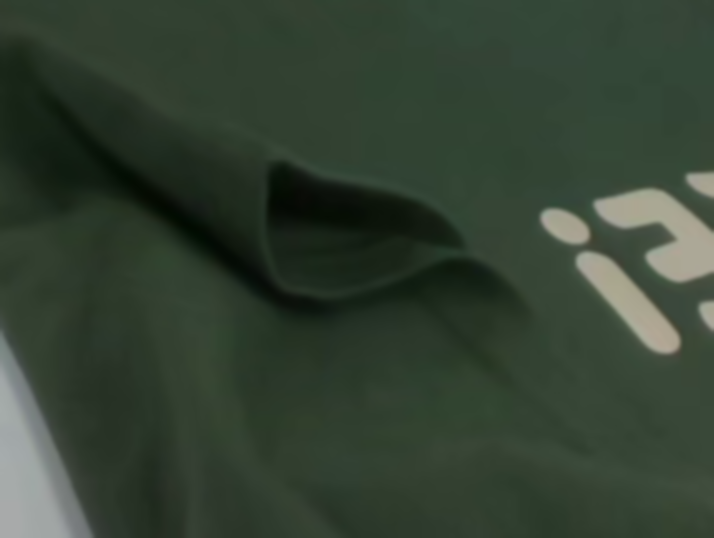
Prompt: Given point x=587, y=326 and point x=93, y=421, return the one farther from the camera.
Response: Point x=587, y=326.

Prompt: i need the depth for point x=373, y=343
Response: 0.292 metres.

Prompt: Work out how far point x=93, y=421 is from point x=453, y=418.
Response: 0.075 metres.

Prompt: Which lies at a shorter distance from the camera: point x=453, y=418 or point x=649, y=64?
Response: Point x=453, y=418.

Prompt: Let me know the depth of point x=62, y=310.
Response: 0.263 metres.

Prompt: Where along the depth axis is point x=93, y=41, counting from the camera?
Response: 0.356 metres.

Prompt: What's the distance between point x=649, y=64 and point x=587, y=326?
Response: 0.147 metres.

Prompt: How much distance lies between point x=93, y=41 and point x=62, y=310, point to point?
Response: 0.114 metres.

